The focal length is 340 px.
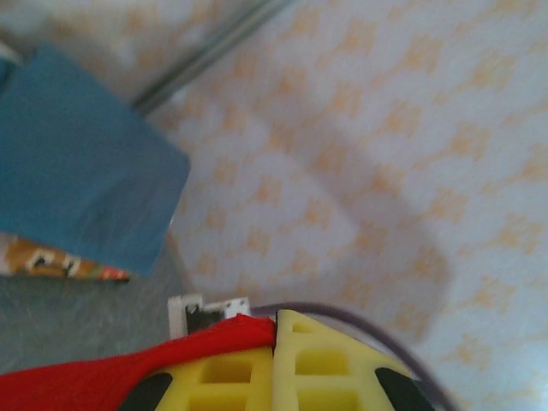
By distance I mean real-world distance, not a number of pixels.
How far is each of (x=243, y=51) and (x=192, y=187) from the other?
26.3cm

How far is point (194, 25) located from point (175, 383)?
0.58 meters

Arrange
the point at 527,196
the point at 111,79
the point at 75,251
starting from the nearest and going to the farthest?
1. the point at 75,251
2. the point at 527,196
3. the point at 111,79

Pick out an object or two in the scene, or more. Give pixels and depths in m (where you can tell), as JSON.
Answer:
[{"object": "papered wall", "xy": [385, 154], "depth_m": 0.507}, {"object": "blue shirt", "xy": [77, 188], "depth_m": 0.365}, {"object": "red shirt", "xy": [94, 377]}, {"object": "patterned shirt", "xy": [51, 259], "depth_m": 0.393}]

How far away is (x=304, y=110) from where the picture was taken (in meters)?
0.55

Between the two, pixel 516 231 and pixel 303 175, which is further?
pixel 303 175

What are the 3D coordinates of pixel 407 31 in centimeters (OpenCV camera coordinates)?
(19.6, -25.0, 47.6)

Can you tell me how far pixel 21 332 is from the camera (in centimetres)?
38.2

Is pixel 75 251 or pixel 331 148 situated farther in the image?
pixel 331 148

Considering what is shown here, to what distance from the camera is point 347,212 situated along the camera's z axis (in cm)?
54.0

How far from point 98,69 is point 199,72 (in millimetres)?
167

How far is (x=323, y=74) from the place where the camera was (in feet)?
1.74

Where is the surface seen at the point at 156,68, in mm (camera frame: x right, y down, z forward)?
(-201, -244, 592)

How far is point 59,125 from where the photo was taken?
0.36m

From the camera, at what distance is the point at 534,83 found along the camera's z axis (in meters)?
0.43

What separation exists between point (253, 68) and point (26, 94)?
343 millimetres

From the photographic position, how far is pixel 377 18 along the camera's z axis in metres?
0.49

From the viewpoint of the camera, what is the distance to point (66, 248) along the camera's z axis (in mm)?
355
